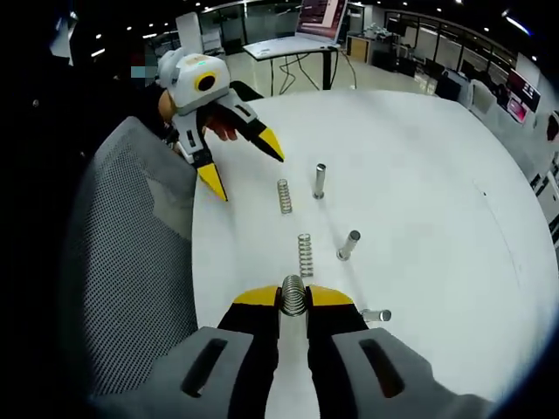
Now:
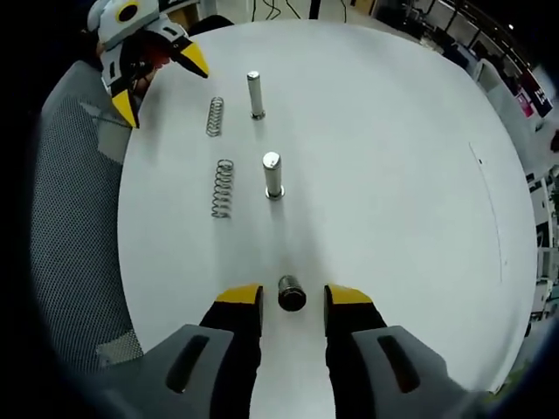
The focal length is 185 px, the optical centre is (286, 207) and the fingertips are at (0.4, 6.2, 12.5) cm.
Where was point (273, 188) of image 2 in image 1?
[346, 252]
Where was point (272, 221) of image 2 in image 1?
[345, 275]
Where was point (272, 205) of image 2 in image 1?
[344, 263]
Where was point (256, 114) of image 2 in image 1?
[317, 194]
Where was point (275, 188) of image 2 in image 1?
[347, 252]
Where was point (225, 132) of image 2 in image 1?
[296, 210]
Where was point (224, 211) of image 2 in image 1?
[309, 272]
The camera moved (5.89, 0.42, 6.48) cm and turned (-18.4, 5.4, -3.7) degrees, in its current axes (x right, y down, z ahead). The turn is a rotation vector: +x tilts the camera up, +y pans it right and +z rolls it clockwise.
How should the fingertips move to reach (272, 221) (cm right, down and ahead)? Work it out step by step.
In image 1: (345, 275)
Lens distortion: too large to triangulate
Depth by eye ≈ 15.9 cm
Right of the camera = (x − centre x) × depth ÷ focal length = (272 − 286) × 15.9 ÷ 185 = -1.2 cm
Down from the camera = (y − centre y) × depth ÷ focal length = (221 − 207) × 15.9 ÷ 185 = 1.2 cm
From the fingertips = (right, down, depth) − fingertips = (-1.2, 1.2, 15.9) − (0.4, 6.2, 12.5) = (-1.6, -5.0, 3.4) cm
Would the fingertips close on that exact spot? no
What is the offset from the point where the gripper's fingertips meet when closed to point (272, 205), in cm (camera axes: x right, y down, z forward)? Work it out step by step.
In image 1: (344, 263)
Lens distortion: too large to triangulate
Depth by eye ≈ 16.3 cm
Right of the camera = (x − centre x) × depth ÷ focal length = (272 − 286) × 16.3 ÷ 185 = -1.2 cm
Down from the camera = (y − centre y) × depth ÷ focal length = (205 − 207) × 16.3 ÷ 185 = -0.2 cm
From the fingertips = (right, down, depth) − fingertips = (-1.2, -0.2, 16.3) − (0.4, 6.2, 12.5) = (-1.6, -6.4, 3.8) cm
Would the fingertips close on that exact spot? no
